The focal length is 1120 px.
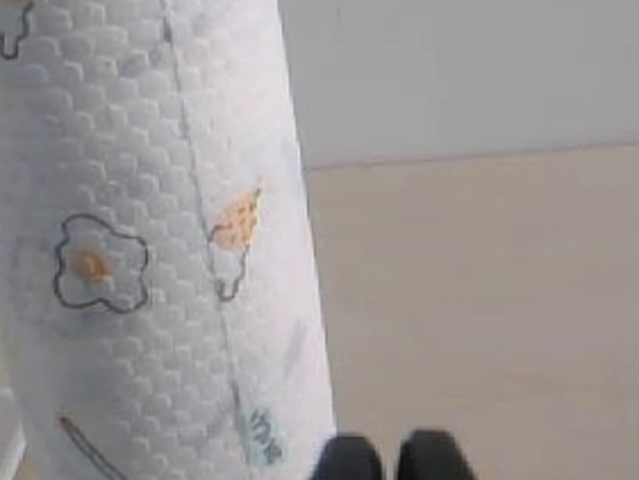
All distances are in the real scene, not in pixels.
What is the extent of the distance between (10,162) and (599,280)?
1.232 ft

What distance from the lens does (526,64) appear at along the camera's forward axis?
673 millimetres

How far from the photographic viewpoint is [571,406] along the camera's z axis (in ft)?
1.530

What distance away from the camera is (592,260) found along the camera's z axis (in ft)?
1.877

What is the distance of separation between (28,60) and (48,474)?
4.45 inches

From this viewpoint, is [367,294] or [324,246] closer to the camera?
[367,294]

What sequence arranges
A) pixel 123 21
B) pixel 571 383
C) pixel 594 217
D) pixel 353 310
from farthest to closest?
pixel 594 217
pixel 353 310
pixel 571 383
pixel 123 21

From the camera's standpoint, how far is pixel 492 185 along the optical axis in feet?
2.191

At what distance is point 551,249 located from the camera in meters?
0.589

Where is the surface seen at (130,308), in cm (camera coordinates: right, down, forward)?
(-4.2, 1.5, 25.4)

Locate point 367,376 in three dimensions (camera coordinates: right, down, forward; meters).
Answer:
(0.022, 0.061, 0.502)

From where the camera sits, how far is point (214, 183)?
0.249m

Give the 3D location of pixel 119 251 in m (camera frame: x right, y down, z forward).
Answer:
(-0.043, 0.002, 0.248)

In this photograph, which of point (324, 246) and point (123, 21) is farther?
point (324, 246)

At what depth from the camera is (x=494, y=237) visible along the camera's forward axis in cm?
60.6

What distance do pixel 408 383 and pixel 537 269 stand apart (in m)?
0.116

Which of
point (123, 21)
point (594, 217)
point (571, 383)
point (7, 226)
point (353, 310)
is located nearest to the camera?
point (123, 21)

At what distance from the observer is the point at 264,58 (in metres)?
0.254

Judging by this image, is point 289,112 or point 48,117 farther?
point 289,112

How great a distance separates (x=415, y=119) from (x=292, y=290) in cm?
43.1

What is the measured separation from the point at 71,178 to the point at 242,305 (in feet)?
0.164

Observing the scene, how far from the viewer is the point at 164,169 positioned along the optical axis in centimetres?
24.3

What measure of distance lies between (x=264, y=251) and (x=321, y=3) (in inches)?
16.54
